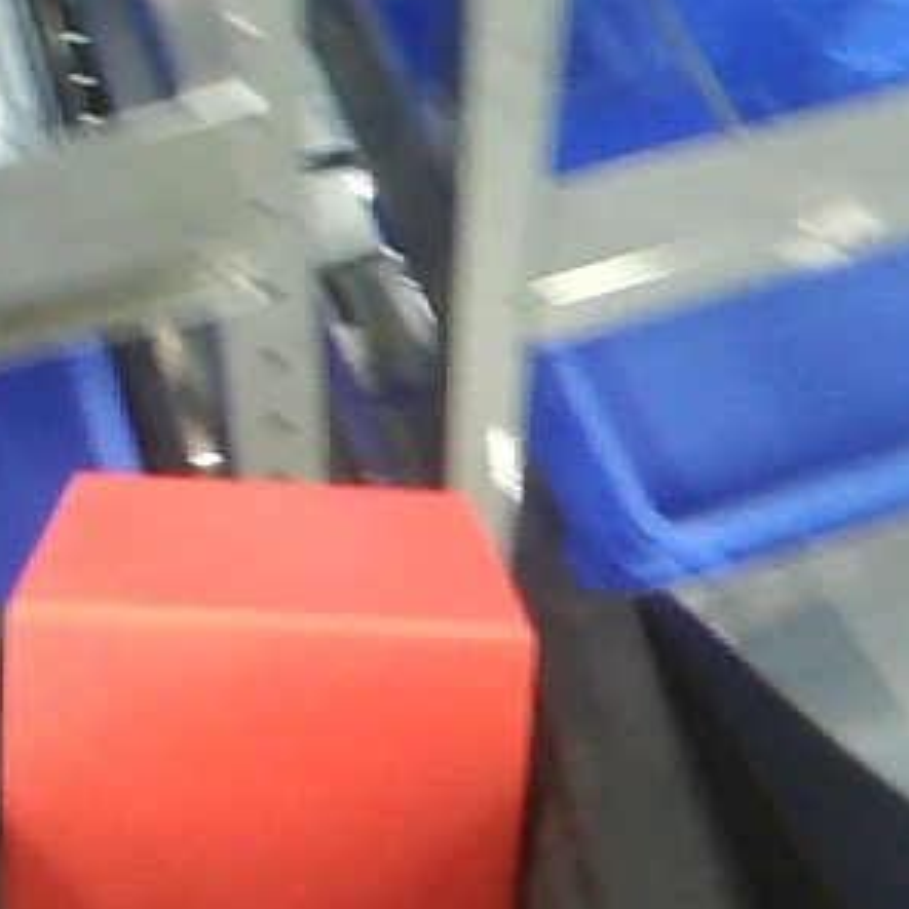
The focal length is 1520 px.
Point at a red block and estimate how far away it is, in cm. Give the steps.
Location: (266, 682)
Endpoints: (4, 779), (525, 779)
Apparent size = 525 − 4 = 521 px
Real size ≈ 3.2 cm
Distance = focal length × real size ÷ apparent size = 1520 × 3.2 ÷ 521 = 9.3 cm
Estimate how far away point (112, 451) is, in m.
0.82
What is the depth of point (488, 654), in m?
0.09
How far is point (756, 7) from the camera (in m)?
0.73
